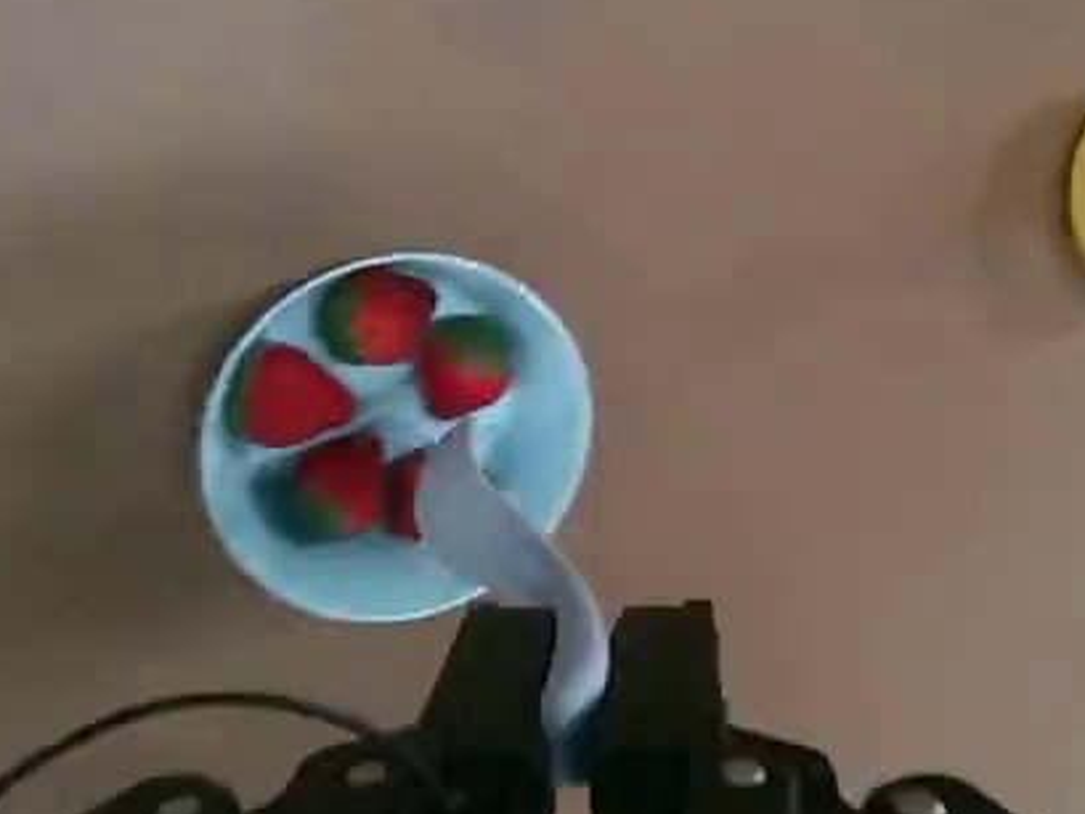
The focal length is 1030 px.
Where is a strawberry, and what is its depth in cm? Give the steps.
Location: (285, 399)
Edge pixels: (272, 447), (309, 356)
Span in the image = √((309 - 272)² + (447 - 356)²) = 98 px
Real span ≈ 3.0 cm
Depth = focal length · real span / span in the image = 1030 · 3.0 / 98 = 31.5 cm
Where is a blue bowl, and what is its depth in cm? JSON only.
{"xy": [531, 433], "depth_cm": 35.8}
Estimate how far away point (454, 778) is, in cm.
11.1
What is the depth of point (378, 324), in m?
0.32
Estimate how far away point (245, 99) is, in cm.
31.5
